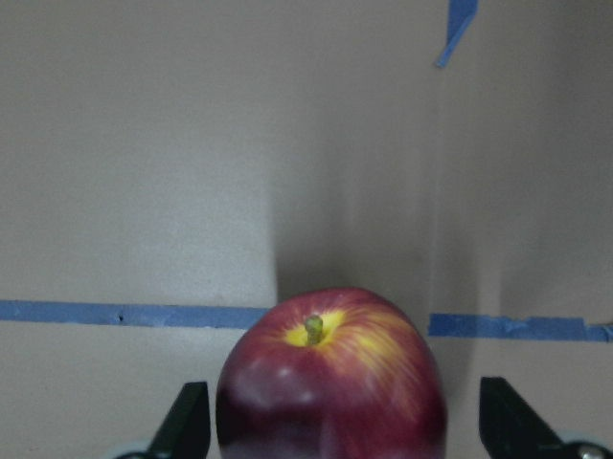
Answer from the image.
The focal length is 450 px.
Point (306, 194) appears at a camera distance of 17.4cm.
Point (314, 357) has a depth from the camera of 12.8cm.
Relative to the camera, point (488, 240) sits at a depth of 17.0cm.
Measured from the camera, point (318, 28) is 16.0cm away.
The distance from the camera to point (432, 143) is 16.5cm.
The distance from the camera to point (202, 225) is 18.1cm.
